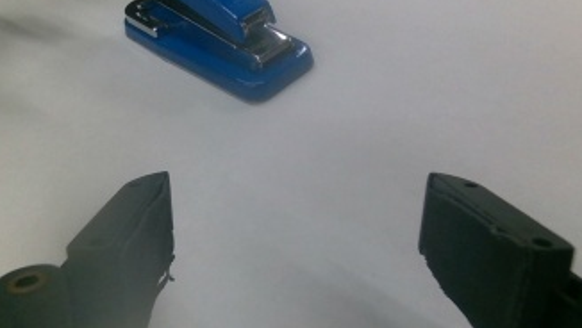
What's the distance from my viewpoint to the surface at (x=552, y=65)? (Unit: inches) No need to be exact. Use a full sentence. Looking through the camera, the surface at (x=552, y=65) is about 8 inches away.
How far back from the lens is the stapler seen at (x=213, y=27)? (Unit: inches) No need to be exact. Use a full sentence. The depth of the stapler seen at (x=213, y=27) is 8 inches.
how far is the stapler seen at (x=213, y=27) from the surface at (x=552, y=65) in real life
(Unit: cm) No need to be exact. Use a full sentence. Going straight from the surface at (x=552, y=65) to the stapler seen at (x=213, y=27) covers 18 centimetres.
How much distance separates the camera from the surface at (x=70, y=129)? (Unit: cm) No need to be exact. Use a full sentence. The distance between the lens and the surface at (x=70, y=129) is 20 centimetres.
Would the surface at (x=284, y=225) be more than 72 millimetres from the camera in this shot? yes
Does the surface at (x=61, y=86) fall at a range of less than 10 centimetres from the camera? no
